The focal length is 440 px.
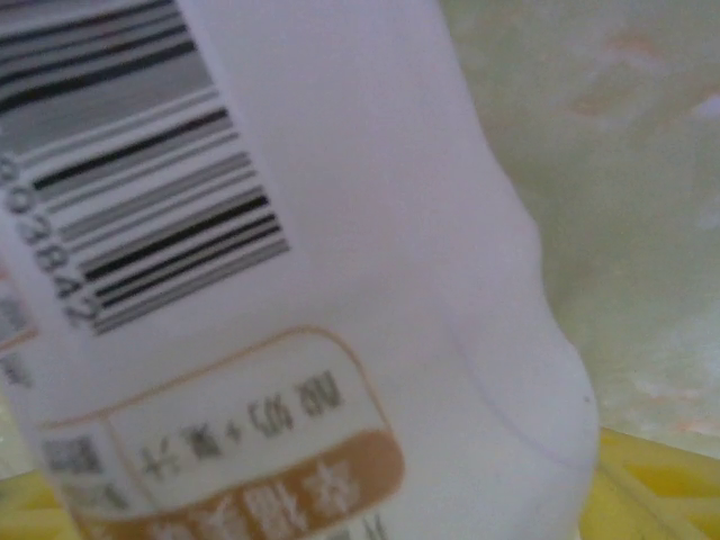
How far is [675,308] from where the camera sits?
0.094 metres

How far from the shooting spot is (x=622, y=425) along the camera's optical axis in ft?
0.327

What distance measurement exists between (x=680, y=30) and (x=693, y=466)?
7.9cm

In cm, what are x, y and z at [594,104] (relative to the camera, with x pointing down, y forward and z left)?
(-3.3, 8.7, -4.6)

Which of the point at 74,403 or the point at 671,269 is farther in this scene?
the point at 671,269

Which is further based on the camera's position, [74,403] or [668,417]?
[668,417]

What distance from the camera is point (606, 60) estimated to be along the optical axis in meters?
0.086

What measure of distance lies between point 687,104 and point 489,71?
40 millimetres

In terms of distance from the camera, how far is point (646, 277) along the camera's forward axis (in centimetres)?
9.3

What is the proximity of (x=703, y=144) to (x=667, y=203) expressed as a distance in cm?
1.3

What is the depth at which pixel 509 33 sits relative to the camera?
0.280 feet

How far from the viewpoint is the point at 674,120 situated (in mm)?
87

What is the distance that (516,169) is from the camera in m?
0.090

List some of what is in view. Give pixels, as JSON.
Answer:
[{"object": "white barcoded bottle", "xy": [338, 281]}]

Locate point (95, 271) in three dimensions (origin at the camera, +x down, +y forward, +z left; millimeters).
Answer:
(0, 56, 35)

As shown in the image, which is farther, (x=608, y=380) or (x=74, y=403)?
(x=608, y=380)

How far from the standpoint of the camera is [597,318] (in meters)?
0.095
